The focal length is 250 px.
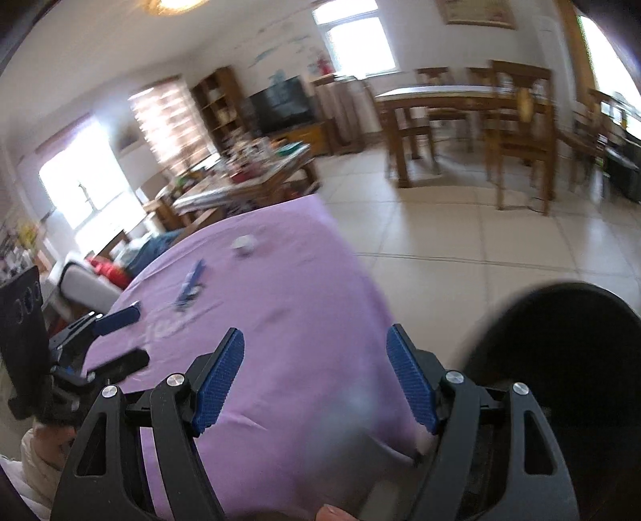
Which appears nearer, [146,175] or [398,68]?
[398,68]

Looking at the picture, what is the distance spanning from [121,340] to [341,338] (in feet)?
1.32

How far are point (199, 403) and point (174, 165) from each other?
4443 mm

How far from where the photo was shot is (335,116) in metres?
2.90

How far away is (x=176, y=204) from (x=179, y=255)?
2472 millimetres

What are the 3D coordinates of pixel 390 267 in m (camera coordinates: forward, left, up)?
(1.279, -0.400, 0.003)

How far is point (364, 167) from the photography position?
8.003ft

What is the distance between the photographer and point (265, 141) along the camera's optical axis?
6.704 feet

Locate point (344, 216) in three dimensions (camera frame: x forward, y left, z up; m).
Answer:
(1.830, -0.219, 0.392)

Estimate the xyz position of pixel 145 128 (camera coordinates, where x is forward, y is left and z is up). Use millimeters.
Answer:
(2808, 2759, 2259)

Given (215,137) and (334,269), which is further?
(215,137)

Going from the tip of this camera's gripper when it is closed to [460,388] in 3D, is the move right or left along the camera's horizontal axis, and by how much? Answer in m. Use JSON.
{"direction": "right", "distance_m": 0.046}

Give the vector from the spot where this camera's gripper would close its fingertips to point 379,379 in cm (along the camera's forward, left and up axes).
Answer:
(6.4, -5.4, -5.9)

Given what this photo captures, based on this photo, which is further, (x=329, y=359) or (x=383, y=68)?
(x=383, y=68)

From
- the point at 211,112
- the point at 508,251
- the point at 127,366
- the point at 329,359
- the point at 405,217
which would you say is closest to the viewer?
the point at 127,366

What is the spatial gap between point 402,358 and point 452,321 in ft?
3.29

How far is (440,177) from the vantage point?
181.4 cm

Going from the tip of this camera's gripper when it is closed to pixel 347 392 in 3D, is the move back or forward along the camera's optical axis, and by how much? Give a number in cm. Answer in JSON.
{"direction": "forward", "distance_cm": 5.4}

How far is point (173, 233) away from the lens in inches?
46.51

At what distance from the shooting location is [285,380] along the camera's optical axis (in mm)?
205

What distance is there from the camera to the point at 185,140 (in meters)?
3.49

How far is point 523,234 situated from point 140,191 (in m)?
4.47

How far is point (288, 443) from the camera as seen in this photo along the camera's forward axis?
0.16 m

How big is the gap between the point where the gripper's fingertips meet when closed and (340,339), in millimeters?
98

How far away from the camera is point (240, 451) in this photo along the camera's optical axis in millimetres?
157

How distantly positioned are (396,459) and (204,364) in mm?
158

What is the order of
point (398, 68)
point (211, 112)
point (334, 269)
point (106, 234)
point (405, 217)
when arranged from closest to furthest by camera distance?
point (334, 269) → point (405, 217) → point (398, 68) → point (106, 234) → point (211, 112)
